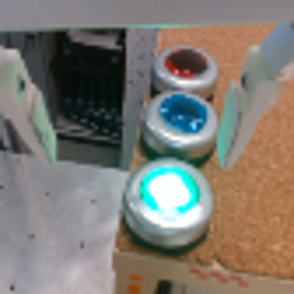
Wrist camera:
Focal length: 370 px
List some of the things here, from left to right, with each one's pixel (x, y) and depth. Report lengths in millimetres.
1. green round button light: [169, 190]; 271 mm
2. blue round button light: [183, 113]; 321 mm
3. red round button light: [187, 61]; 378 mm

